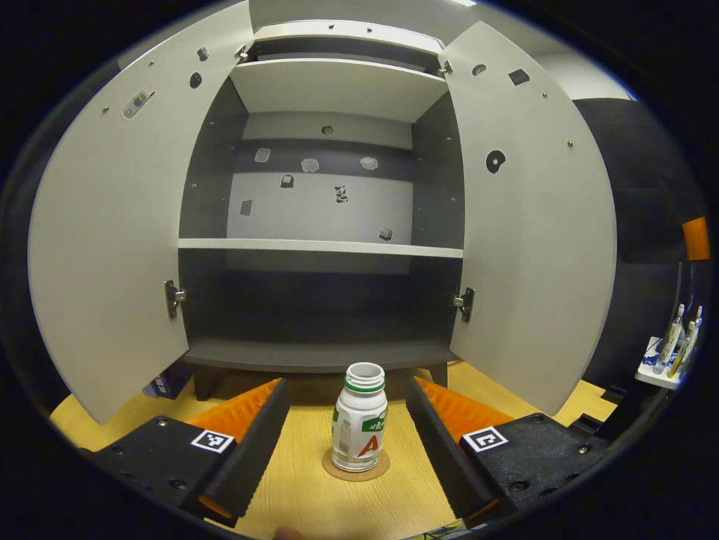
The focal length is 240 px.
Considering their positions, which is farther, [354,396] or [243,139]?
[243,139]

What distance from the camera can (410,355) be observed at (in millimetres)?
352

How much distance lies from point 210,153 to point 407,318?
0.58 metres

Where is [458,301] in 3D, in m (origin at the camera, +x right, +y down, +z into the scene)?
(0.157, 0.055, 0.352)

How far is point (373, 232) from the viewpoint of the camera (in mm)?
600

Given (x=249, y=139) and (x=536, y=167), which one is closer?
(x=536, y=167)

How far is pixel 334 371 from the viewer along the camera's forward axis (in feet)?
1.02

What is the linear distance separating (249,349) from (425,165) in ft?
1.91

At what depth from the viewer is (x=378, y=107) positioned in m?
0.50

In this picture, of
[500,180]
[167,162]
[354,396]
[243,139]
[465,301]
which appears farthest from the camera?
[243,139]

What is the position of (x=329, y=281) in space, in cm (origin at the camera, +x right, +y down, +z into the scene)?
(-7.0, 3.1, 55.9)

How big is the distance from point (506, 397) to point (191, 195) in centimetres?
74.1

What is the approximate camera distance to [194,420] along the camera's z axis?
71 mm

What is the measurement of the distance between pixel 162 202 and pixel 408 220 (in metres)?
0.56

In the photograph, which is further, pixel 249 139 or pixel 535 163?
pixel 249 139

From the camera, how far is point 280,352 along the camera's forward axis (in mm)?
329

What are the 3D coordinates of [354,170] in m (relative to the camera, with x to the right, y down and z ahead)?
(-0.010, -0.290, 0.568)

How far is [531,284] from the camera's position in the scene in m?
0.23

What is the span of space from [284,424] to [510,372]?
1.101 feet

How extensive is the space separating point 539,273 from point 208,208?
55.8cm

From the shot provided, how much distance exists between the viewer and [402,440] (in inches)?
10.45

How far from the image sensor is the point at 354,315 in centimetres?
53.3

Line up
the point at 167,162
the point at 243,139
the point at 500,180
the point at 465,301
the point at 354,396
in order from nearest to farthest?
the point at 354,396, the point at 167,162, the point at 500,180, the point at 465,301, the point at 243,139
